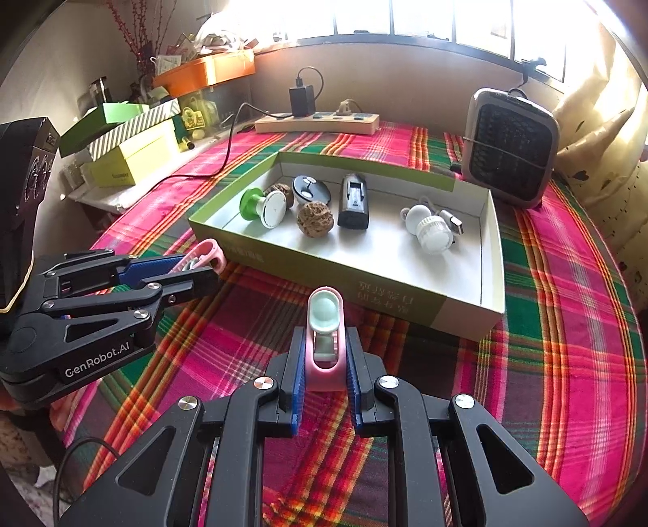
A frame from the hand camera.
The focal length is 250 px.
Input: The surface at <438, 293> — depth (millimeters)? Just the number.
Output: 121
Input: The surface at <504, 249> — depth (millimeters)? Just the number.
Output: 190
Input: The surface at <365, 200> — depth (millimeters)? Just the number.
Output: 215
